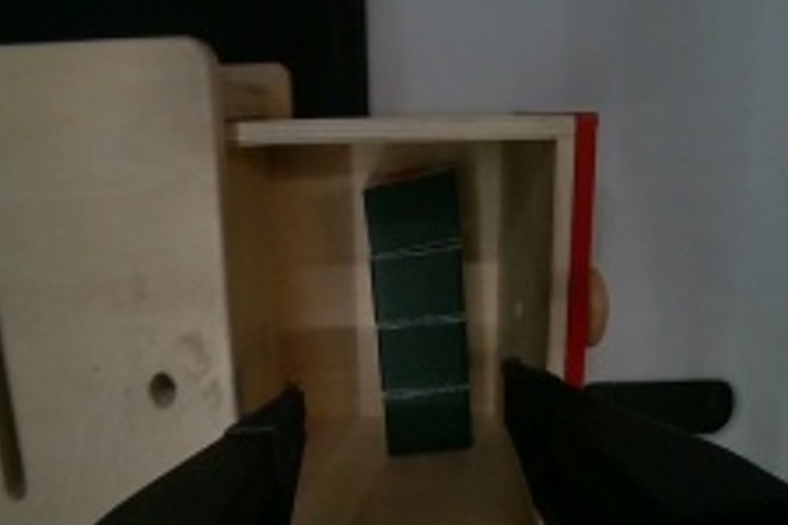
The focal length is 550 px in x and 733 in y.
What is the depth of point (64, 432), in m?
0.16
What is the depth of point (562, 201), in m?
0.16
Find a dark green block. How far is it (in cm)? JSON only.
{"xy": [436, 421], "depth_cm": 22.1}
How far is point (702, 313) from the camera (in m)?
0.26
